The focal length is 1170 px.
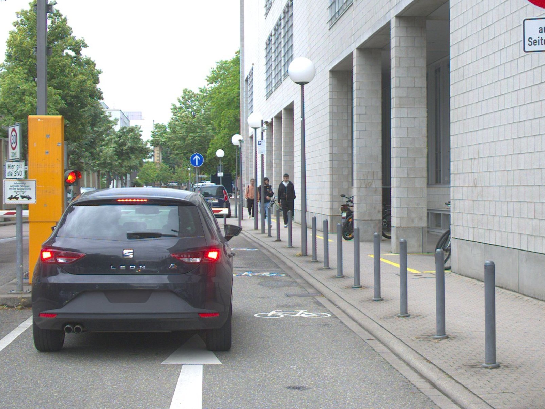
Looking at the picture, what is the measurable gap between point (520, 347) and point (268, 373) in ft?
8.08

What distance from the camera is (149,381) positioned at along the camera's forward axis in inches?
351

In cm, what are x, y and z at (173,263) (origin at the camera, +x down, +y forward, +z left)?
(48, 957, 81)

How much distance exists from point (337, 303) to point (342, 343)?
3765mm

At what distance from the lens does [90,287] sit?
31.2ft

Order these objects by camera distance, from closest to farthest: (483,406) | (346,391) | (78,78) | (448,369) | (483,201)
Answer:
(483,406) < (346,391) < (448,369) < (483,201) < (78,78)

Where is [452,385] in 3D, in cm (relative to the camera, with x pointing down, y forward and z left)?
(134, 870, -134)

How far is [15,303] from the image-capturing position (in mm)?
13687

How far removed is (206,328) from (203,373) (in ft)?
1.40

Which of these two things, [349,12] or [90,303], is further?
[349,12]

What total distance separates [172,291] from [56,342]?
1.19 m

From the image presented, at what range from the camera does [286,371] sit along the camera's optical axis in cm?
946

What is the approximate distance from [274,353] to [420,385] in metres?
1.90

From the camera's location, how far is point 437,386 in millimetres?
8856

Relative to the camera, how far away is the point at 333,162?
35412 millimetres

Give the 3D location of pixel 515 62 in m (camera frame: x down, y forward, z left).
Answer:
(-1.84, 15.18, -3.17)

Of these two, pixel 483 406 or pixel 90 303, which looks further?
pixel 90 303

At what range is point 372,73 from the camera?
94.3ft

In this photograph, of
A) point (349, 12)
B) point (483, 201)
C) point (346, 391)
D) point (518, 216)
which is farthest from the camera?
point (349, 12)

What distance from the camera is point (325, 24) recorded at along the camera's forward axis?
123 feet

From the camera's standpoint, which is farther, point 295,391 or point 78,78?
point 78,78

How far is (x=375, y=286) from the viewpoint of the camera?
1661 cm

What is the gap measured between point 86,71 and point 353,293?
145 feet
